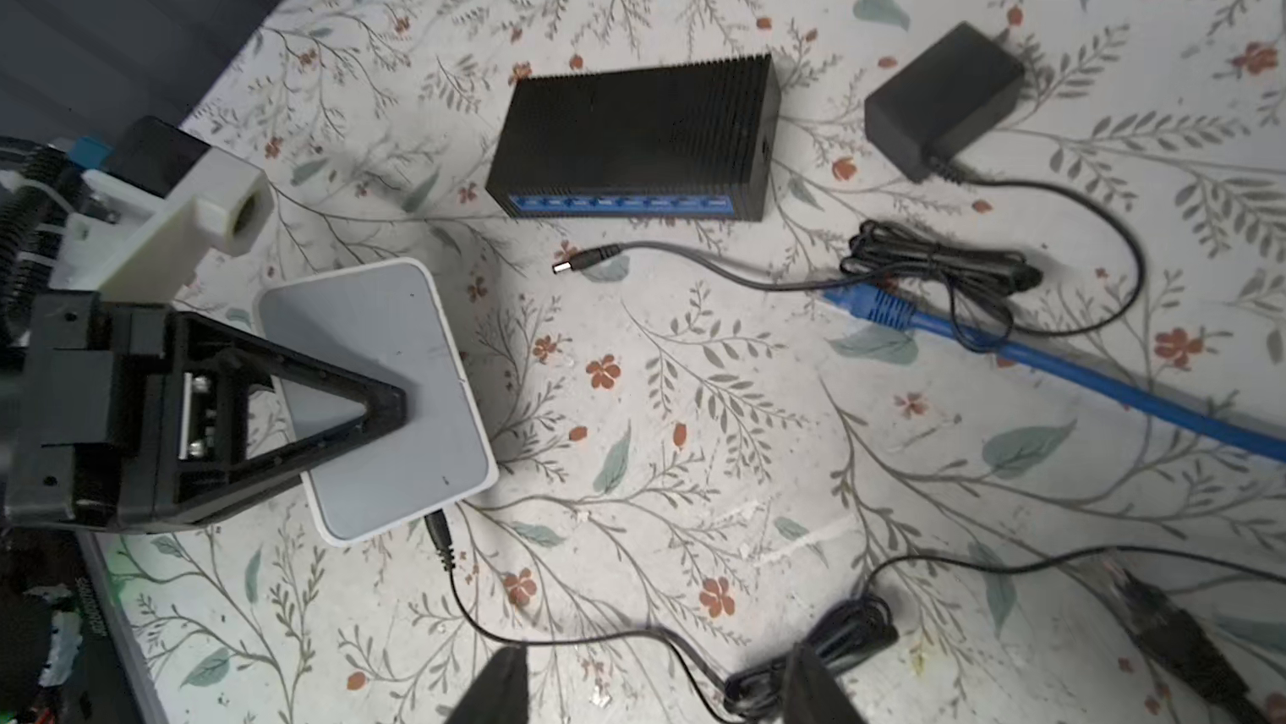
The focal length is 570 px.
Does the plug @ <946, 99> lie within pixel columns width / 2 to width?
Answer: Yes.
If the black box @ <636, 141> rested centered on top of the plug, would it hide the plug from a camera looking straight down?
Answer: Yes.
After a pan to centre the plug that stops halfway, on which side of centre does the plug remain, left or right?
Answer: Right.
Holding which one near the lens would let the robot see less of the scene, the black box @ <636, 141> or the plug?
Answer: The black box.
